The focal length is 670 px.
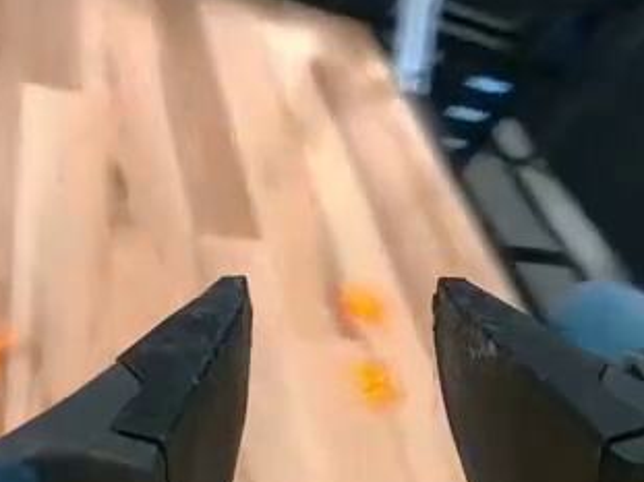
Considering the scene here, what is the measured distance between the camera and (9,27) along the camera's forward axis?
406mm

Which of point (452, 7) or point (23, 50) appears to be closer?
point (23, 50)

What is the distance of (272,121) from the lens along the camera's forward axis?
0.475 m

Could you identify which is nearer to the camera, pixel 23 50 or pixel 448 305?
pixel 448 305

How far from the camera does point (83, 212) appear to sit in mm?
339

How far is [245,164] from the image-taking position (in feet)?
1.402

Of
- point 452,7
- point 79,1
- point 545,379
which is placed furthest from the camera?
point 452,7

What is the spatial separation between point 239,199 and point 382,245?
0.324 feet

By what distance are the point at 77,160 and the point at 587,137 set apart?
7.383ft

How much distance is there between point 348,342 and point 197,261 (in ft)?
0.302

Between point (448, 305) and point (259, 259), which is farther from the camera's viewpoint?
point (259, 259)

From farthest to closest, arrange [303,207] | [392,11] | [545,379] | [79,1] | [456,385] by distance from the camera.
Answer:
[392,11] > [79,1] > [303,207] > [456,385] > [545,379]

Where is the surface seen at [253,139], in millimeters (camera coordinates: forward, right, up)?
(448, -46, 69)

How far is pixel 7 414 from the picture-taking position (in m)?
0.256

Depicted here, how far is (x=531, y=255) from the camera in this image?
209.6 cm

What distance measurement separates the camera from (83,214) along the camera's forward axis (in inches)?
13.30

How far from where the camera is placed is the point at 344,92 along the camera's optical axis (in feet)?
1.812

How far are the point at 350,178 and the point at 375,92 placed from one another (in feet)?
0.458

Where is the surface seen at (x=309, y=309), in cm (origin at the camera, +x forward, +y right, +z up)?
(37.0, -0.7, -3.7)

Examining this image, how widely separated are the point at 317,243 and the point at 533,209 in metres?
2.032

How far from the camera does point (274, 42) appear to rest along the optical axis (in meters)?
0.553

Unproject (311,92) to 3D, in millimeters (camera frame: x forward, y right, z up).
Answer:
(527, -9, 119)

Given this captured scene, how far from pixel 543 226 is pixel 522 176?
24.3 centimetres
